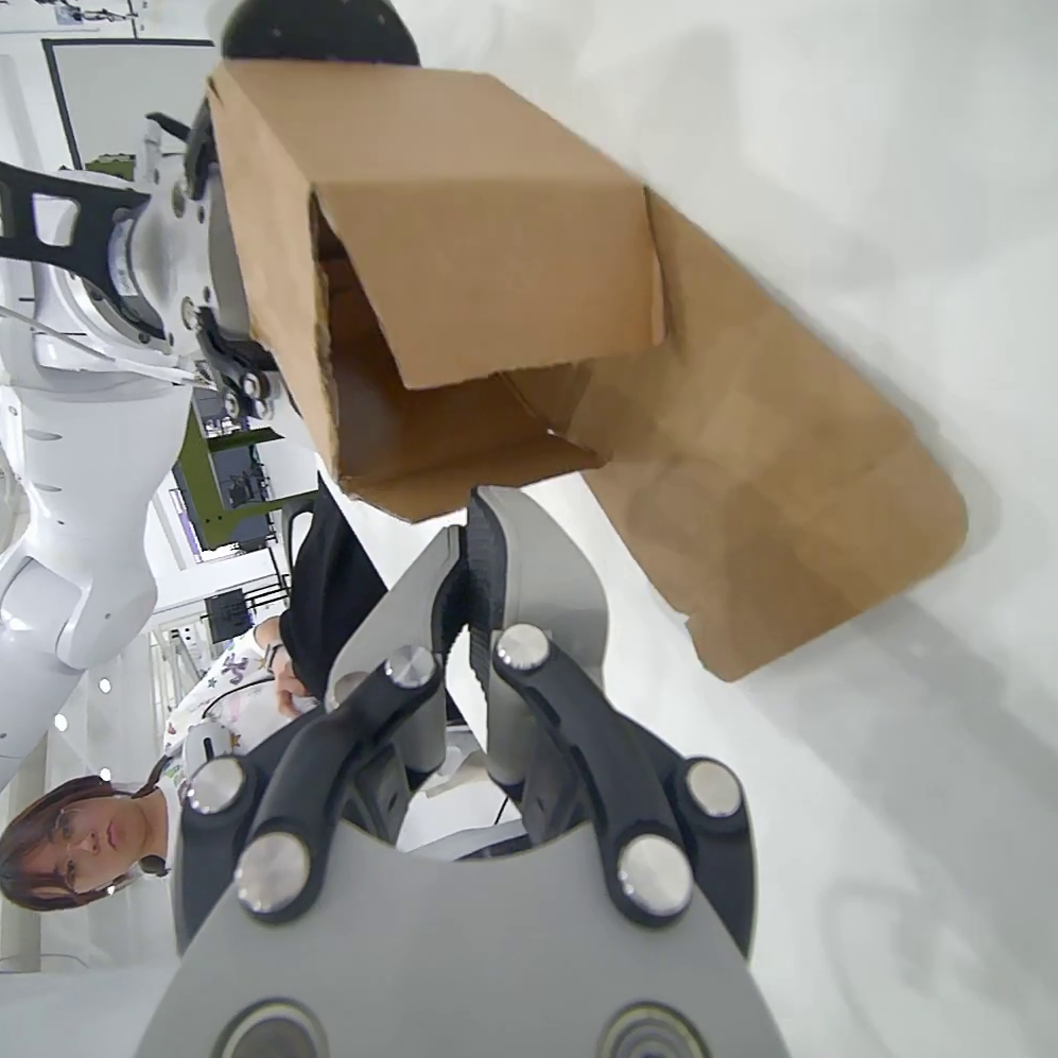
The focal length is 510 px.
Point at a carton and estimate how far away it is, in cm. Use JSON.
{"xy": [469, 299], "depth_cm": 10.1}
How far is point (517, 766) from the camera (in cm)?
8.8
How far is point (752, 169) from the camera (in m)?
0.09
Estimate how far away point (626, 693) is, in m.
0.19
